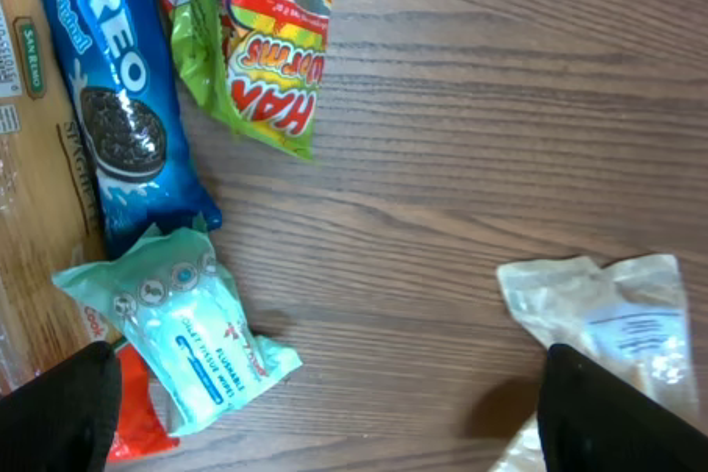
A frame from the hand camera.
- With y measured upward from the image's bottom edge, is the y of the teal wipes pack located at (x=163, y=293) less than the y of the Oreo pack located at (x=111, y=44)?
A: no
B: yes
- B: yes
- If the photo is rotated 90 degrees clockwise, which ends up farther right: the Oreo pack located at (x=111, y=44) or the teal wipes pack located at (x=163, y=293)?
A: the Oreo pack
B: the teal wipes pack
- A: the Oreo pack
